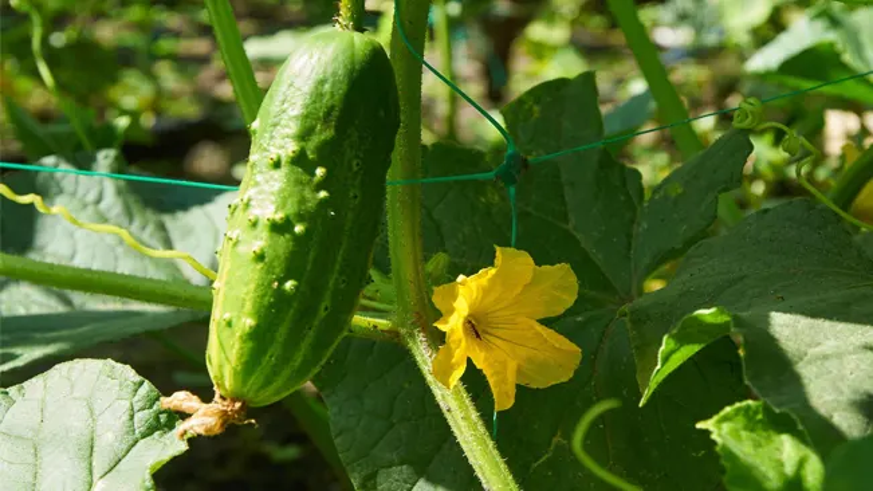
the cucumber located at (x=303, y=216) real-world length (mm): 100
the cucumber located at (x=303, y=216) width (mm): 37
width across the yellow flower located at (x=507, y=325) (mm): 48
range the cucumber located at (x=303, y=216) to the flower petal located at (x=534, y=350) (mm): 80
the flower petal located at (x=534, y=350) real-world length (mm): 29
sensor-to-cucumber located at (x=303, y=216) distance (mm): 422
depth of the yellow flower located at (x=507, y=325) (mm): 456
